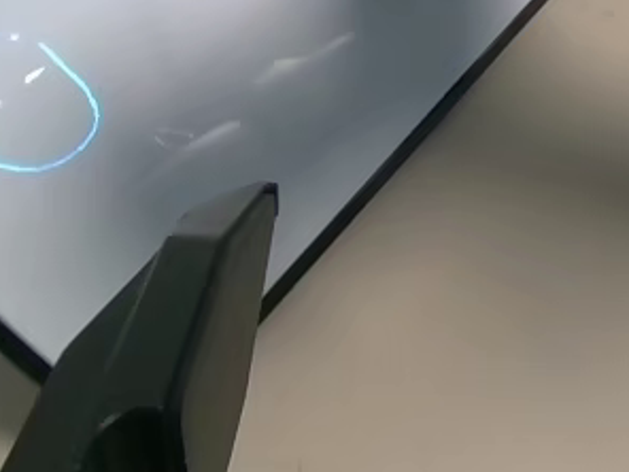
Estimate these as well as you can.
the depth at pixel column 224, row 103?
23.5 cm
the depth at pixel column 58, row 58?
20.5 cm
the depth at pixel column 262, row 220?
11.8 cm
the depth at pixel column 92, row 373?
8.4 cm
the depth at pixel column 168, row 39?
22.2 cm
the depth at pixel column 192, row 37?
22.5 cm
